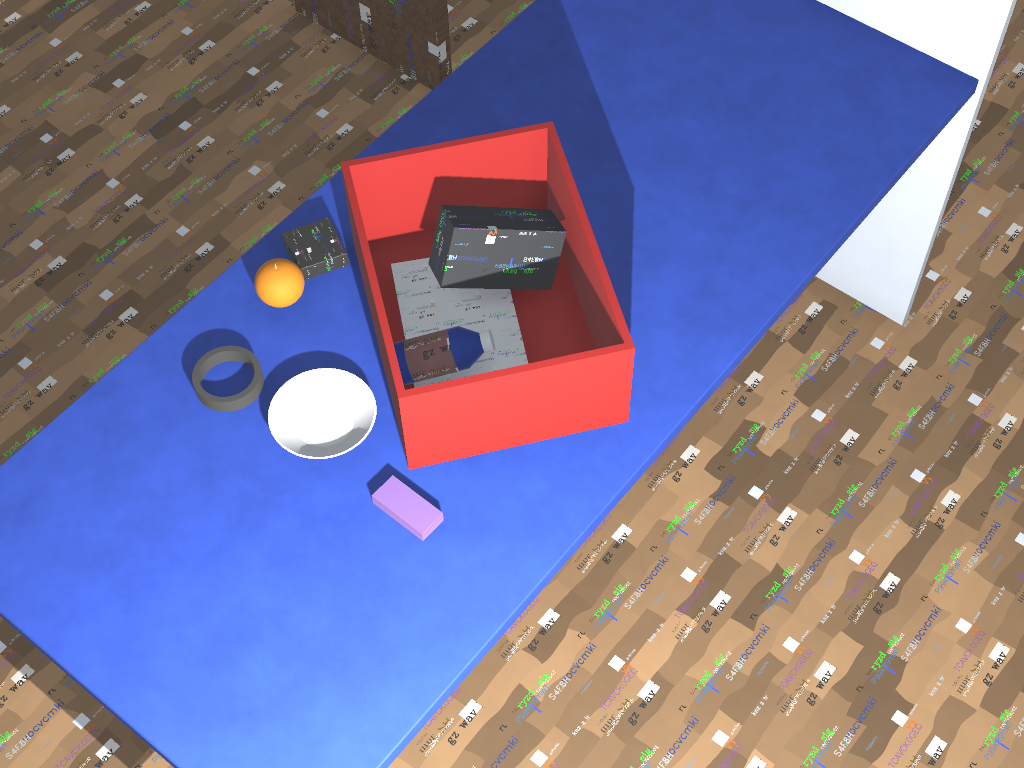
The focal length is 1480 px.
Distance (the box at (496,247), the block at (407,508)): 0.38 m
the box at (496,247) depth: 2.00 m
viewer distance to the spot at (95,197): 3.07 m
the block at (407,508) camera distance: 1.88 m
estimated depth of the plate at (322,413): 1.99 m
